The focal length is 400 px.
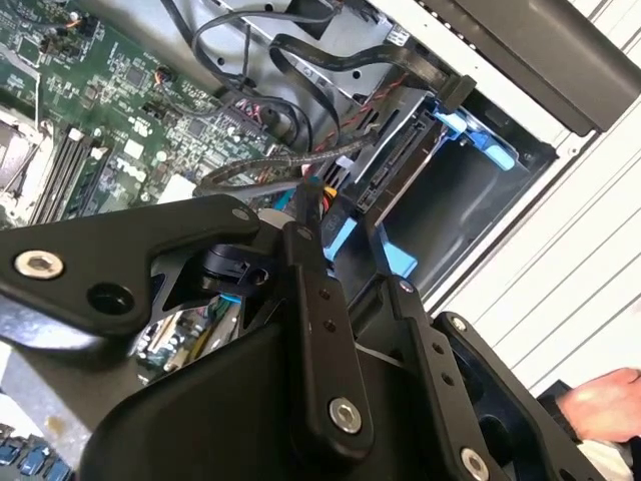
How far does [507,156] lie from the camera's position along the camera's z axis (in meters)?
0.190

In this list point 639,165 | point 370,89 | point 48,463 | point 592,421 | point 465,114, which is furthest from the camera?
point 592,421

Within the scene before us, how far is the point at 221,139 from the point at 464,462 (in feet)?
1.007

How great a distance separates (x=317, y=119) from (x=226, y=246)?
248 mm

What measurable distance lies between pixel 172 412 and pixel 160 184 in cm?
31.6

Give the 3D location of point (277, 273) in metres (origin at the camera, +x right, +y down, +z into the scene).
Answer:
(-0.012, 0.010, 0.112)

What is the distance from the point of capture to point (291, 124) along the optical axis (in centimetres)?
32.6

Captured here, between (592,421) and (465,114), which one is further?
(592,421)

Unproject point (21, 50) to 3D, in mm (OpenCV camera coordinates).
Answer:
(-232, -147, 306)

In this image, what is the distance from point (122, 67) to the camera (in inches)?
12.22

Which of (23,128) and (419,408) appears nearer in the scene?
(419,408)

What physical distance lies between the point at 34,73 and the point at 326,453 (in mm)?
377

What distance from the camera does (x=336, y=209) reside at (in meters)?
0.219

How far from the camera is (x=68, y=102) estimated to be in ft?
1.052

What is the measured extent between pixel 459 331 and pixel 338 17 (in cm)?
18.8

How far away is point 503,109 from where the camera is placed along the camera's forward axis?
176 millimetres

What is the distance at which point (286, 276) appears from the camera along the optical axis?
10.0cm

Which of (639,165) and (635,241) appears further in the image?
(635,241)

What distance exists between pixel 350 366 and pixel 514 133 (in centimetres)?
16.2

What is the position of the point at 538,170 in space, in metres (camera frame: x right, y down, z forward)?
(0.107, -0.033, 0.192)

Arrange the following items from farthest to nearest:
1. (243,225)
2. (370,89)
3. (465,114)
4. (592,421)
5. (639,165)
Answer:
(592,421) > (639,165) > (370,89) > (465,114) > (243,225)

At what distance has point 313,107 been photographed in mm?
326

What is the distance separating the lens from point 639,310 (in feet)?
1.337
